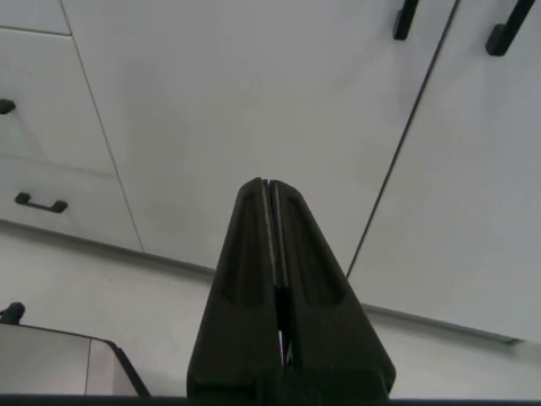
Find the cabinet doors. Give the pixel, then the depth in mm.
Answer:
(254,102), 428 mm

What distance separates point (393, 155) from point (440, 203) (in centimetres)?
10.0

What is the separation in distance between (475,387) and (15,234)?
1025 millimetres

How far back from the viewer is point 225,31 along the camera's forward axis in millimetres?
373

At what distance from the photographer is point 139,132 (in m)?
0.493

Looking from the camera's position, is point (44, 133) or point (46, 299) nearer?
point (44, 133)

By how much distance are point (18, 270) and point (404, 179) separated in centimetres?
80.3

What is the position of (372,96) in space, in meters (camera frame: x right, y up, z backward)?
(0.107, 0.112, -0.400)

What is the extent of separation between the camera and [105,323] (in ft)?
2.346

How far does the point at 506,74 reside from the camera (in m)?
0.362

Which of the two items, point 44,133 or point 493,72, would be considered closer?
point 493,72

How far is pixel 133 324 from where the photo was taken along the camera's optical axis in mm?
718

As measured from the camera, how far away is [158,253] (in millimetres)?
708

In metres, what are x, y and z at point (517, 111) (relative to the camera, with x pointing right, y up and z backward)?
(0.244, 0.091, -0.386)

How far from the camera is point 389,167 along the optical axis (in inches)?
18.28

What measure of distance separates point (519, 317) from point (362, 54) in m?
0.528

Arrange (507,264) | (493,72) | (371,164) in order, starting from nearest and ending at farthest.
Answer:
(493,72) < (371,164) < (507,264)

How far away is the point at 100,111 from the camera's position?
47.7 centimetres
